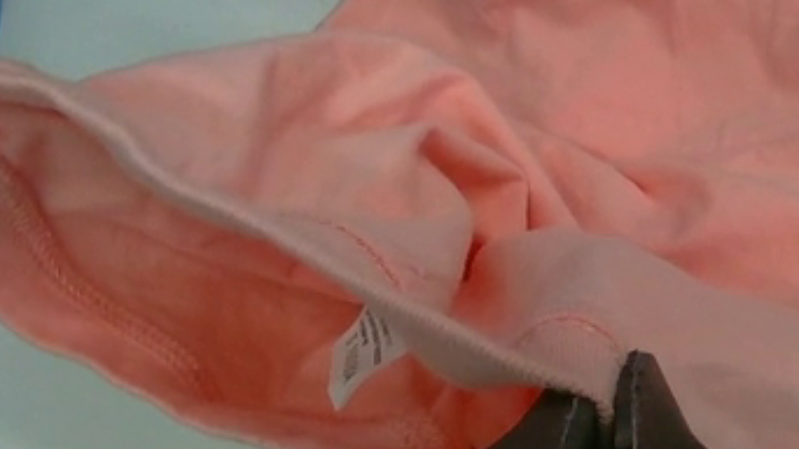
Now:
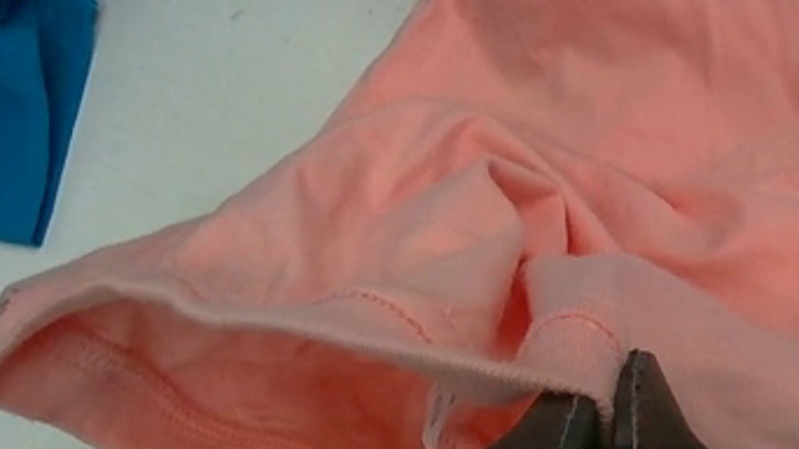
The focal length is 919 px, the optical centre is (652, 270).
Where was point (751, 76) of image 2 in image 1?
[719, 39]
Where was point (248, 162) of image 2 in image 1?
hidden
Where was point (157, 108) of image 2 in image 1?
[75, 80]
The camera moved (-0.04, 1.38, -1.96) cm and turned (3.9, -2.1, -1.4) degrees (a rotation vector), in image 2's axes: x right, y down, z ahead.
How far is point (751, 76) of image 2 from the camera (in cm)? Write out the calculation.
Same point in image 1: (719, 39)
Lens distortion: small
Corrected for the turn = (719, 39) rotated by (-3.9, 2.1, 1.4) degrees = (757, 106)
Parallax in y = 106 - 76 = 30 px
Pixels from centre = 106 - 270 = -164 px
Depth = (focal length * move down - pixels from centre * move ahead) / parallax = (919 * 1.38 - (-164) * (-1.96)) / 30 = (1268.22 - 321.44) / 30 = 946.78 / 30 = 31.6 cm
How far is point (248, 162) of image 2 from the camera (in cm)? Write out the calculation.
Same point in image 1: hidden, so can't triangulate
Estimated depth ≈ 36.9 cm
